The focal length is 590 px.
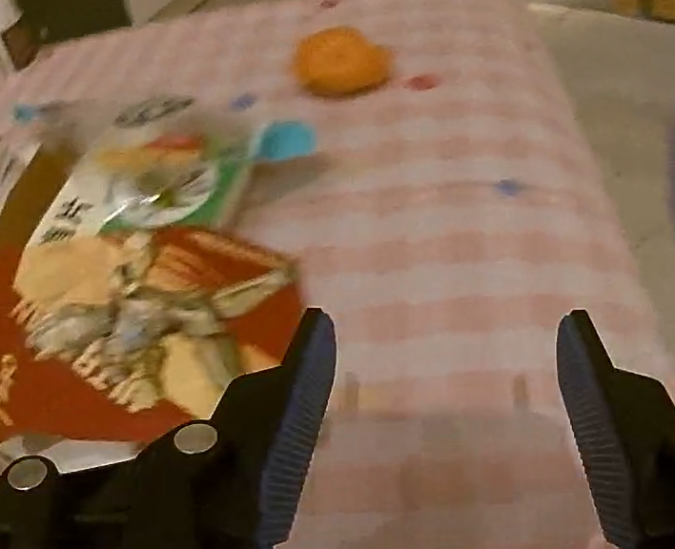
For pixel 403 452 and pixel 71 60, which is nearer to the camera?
pixel 403 452

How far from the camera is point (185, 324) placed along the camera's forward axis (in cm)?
18.9

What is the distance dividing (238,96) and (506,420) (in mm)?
235

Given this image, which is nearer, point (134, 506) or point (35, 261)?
point (134, 506)

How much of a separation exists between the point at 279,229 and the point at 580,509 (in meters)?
0.160

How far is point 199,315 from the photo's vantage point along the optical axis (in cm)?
19.3

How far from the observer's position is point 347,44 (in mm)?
282

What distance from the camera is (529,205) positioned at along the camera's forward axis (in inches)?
9.17

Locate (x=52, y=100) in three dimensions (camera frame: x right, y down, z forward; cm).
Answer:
(-20.7, -11.3, 37.2)

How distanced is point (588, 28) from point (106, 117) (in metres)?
1.101

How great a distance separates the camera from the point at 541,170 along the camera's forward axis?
0.248 metres

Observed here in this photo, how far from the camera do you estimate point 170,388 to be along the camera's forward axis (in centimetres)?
17.4

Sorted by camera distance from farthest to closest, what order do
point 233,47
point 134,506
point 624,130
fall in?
1. point 624,130
2. point 233,47
3. point 134,506

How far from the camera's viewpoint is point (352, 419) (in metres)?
0.187

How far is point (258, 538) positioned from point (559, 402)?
131 millimetres

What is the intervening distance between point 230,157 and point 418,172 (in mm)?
82

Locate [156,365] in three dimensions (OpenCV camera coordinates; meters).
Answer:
(-0.057, 0.030, 0.179)

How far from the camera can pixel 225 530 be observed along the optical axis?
0.071 m

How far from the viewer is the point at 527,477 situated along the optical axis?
0.532 feet

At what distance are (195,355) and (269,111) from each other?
0.168 m

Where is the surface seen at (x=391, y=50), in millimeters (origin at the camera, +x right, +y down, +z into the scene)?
(29, -131, 328)

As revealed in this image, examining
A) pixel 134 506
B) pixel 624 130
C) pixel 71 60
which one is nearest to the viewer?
pixel 134 506
